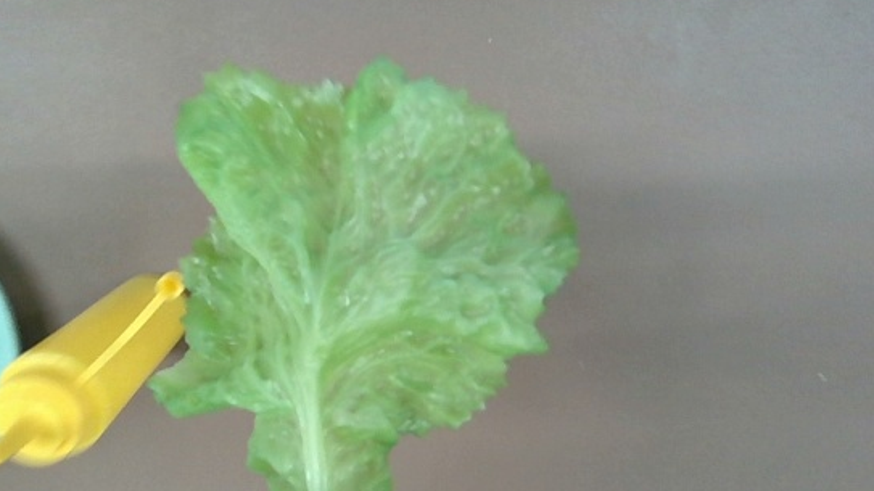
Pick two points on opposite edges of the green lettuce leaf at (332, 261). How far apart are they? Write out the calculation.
Physical size ≈ 11.8 cm
Edges: (179, 137), (494, 393)
Size in pixels = √((494 − 179)² + (393 − 137)²) = 406 px
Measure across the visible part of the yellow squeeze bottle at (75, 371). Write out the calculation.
Physical size ≈ 4.7 cm
Edges: (51, 336), (111, 421)
Size in pixels = √((111 − 51)² + (421 − 336)²) = 104 px
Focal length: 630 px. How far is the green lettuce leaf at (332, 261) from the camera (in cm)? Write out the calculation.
Distance from the camera = focal length × physical size ÷ size in pixels = 630 × 11.8 ÷ 406 = 18.3 cm
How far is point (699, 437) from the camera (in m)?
0.420
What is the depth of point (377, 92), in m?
0.184
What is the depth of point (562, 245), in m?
0.185
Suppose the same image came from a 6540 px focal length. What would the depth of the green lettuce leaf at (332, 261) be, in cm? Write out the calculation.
Distance from the camera = focal length × physical size ÷ size in pixels = 6540 × 11.8 ÷ 406 = 190.1 cm
